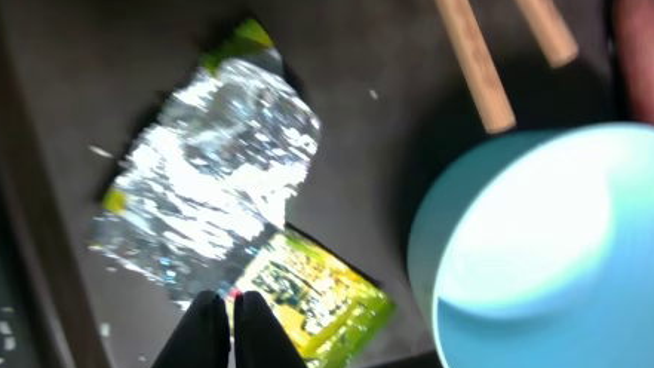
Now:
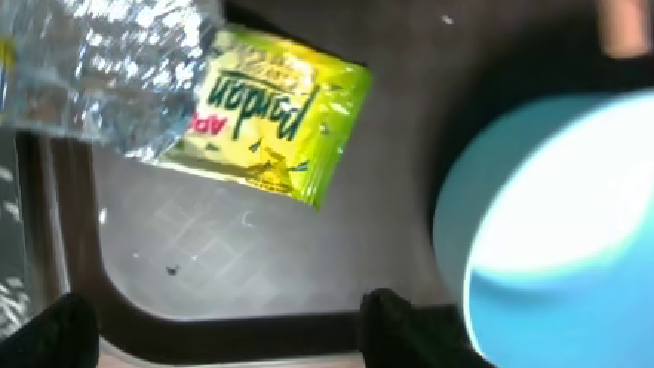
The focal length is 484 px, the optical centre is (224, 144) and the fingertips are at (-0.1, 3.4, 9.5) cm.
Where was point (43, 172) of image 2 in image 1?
[42, 305]
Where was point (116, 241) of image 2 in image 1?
[122, 350]
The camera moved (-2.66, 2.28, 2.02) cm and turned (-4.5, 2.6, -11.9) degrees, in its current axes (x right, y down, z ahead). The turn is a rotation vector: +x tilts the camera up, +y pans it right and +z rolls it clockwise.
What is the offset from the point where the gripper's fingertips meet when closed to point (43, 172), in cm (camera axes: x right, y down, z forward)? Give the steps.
Match in image 1: (42, 305)
Lens distortion: small
Corrected for the turn = (42, 305) rotated by (4.5, -2.6, 11.9) degrees = (-5, 224)
Disparity in y = 224 − 172 = 52 px
Pixels from centre = 224 − 144 = 80 px
Depth = (focal length × move down − pixels from centre × move ahead) ÷ disparity = (484 × 2.28 − 80 × 2.02) ÷ 52 = (1103.52 − 161.6) ÷ 52 = 941.92 ÷ 52 = 18.1 cm
Right of the camera = (x − centre x) × depth ÷ focal length = (43 − 224) × 18.1 ÷ 484 = -6.8 cm
Down from the camera = (y − centre y) × depth ÷ focal length = (172 − 144) × 18.1 ÷ 484 = 1.0 cm
Offset = (right, down, depth) − fingertips = (-6.8, 1.0, 18.1) − (-0.1, 3.4, 9.5) = (-6.7, -2.4, 8.6) cm
Between the fingers? no
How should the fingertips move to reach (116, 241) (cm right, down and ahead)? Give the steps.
Match in image 1: (122, 350)
Lens distortion: small
Corrected for the turn = (122, 350) rotated by (4.5, -2.6, 11.9) degrees = (66, 282)
Disparity in x = 66 − 116 = -50 px
Pixels from centre = 66 − 224 = -158 px
Depth = (focal length × move right − pixels from centre × move ahead) ÷ disparity = (484 × (-2.66) − (-158) × 2.02) ÷ (-50) = (-1287.44 − (-319.16)) ÷ (-50) = -968.28 ÷ (-50) = 19.4 cm
Right of the camera = (x − centre x) × depth ÷ focal length = (116 − 224) × 19.4 ÷ 484 = -4.3 cm
Down from the camera = (y − centre y) × depth ÷ focal length = (241 − 144) × 19.4 ÷ 484 = 3.9 cm
Offset = (right, down, depth) − fingertips = (-4.3, 3.9, 19.4) − (-0.1, 3.4, 9.5) = (-4.2, 0.5, 9.9) cm
Between the fingers? no
